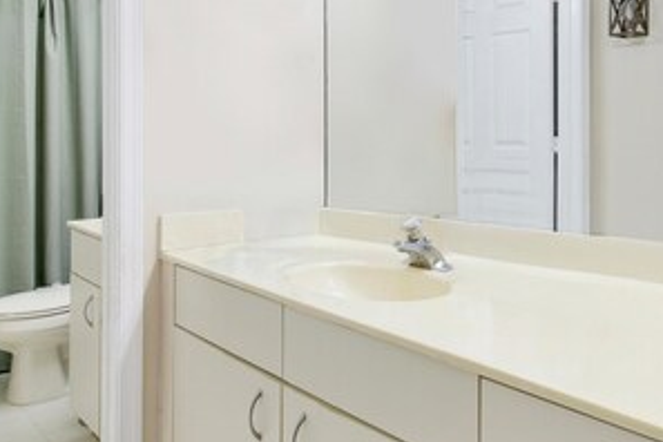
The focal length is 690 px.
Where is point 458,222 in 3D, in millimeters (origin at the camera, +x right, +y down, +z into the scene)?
(333, -1, 1768)

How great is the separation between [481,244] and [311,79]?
2.47ft

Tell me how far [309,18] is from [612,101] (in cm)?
99

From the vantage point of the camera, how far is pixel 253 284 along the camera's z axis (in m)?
1.44

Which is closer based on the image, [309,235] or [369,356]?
[369,356]

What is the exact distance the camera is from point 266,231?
6.67 ft

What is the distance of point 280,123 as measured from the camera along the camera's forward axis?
2.02m

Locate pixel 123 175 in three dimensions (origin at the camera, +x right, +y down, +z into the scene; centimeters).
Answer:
(-51, -12, 174)

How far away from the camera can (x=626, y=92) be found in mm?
1391

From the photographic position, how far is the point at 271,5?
6.43 feet

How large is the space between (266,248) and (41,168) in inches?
73.1

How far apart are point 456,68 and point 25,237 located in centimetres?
227

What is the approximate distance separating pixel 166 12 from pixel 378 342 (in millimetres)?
1090

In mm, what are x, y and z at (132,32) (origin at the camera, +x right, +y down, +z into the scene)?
(-485, -469, 1703)

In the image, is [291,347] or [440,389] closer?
[440,389]

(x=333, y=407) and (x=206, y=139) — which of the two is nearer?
(x=333, y=407)

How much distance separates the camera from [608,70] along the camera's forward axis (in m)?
1.42

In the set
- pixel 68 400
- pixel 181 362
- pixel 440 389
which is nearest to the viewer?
pixel 440 389

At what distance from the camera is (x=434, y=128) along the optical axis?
1.87m

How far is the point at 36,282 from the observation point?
3326mm

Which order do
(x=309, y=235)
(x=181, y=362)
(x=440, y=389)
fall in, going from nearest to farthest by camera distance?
(x=440, y=389)
(x=181, y=362)
(x=309, y=235)

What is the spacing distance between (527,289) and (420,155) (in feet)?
2.13

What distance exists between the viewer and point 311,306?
1254mm
